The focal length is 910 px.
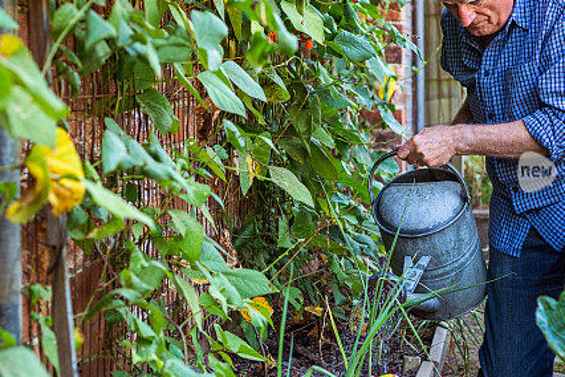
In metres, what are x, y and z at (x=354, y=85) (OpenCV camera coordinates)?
(0.21, -0.29, 2.60)

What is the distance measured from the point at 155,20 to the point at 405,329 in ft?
5.71

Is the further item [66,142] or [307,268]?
[307,268]

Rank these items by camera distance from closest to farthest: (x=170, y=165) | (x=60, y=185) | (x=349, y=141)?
(x=60, y=185) → (x=170, y=165) → (x=349, y=141)

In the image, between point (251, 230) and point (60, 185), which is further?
point (251, 230)

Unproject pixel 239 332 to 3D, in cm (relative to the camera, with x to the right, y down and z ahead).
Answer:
(-11, 38, 243)

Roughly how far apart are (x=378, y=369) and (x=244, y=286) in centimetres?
95

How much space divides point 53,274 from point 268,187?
4.04ft

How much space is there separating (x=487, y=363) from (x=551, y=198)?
493 millimetres

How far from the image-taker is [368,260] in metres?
2.53

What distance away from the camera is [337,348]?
8.28ft

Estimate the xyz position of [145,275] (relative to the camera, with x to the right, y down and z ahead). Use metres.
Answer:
(-0.20, 0.12, 1.30)

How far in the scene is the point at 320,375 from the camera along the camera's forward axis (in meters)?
2.28

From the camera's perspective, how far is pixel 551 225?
2470mm

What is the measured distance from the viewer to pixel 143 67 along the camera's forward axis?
4.53 feet

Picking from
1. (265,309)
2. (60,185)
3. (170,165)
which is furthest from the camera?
(265,309)

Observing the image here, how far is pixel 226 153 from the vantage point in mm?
1986

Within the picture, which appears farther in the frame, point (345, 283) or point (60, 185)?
point (345, 283)

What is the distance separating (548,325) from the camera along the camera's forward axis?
1.35m

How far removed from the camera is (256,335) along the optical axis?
219cm

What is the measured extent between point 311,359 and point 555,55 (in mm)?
996

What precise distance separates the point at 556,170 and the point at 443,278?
1.43 ft

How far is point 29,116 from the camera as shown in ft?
2.70
